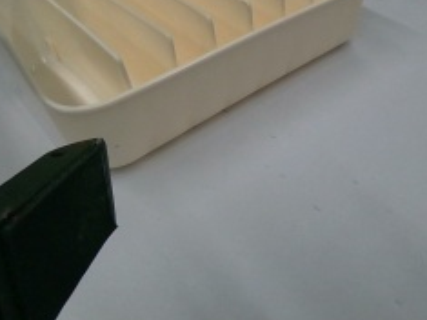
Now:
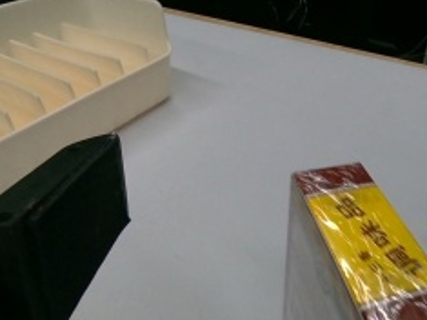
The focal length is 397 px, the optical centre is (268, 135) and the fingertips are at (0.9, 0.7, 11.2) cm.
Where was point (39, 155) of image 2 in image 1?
[199, 104]
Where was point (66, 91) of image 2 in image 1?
[245, 18]
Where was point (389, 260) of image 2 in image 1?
out of view
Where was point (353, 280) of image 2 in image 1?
out of view
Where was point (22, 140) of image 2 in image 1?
[185, 81]
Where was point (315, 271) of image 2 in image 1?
out of view
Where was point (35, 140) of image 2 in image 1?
[199, 82]
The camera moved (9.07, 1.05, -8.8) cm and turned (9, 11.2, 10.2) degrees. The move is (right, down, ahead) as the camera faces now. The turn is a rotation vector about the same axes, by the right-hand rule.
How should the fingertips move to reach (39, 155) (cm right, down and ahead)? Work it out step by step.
Match in image 1: (199, 104)
Lens distortion: small
Corrected for the turn = (199, 104) rotated by (-9, -11.2, -10.2) degrees = (116, 187)
Shift in x = 116 - 39 = 77 px
Pixels from centre = 116 - 268 = -152 px
Depth = (focal length * move right - pixels from centre * move ahead) / shift = (397 * 9.07 - (-152) * (-8.8)) / 77 = (3600.79 - 1337.6) / 77 = 2263.19 / 77 = 29.4 cm
Right of the camera = (x - centre x) * depth / focal length = (39 - 268) * 29.4 / 397 = -17.0 cm
Down from the camera = (y - centre y) * depth / focal length = (155 - 135) * 29.4 / 397 = 1.5 cm
From the fingertips = (right, down, depth) - fingertips = (-17.0, 1.5, 29.4) - (0.9, 0.7, 11.2) = (-17.9, 0.8, 18.2) cm
Would the fingertips close on that exact spot? no
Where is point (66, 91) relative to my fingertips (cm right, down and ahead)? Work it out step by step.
Match in image 1: (245, 18)
Lens distortion: small
Corrected for the turn = (245, 18) rotated by (-9, -11.2, -10.2) degrees = (152, 93)
Shift in x = 152 - 66 = 86 px
Pixels from centre = 152 - 268 = -116 px
Depth = (focal length * move right - pixels from centre * move ahead) / shift = (397 * 9.07 - (-116) * (-8.8)) / 86 = (3600.79 - 1020.8) / 86 = 2579.99 / 86 = 30.0 cm
Right of the camera: about -15.4 cm
Down from the camera: about -3.4 cm
From the fingertips = (right, down, depth) - fingertips = (-15.4, -3.4, 30.0) - (0.9, 0.7, 11.2) = (-16.3, -4.1, 18.8) cm
Would the fingertips close on that exact spot? no
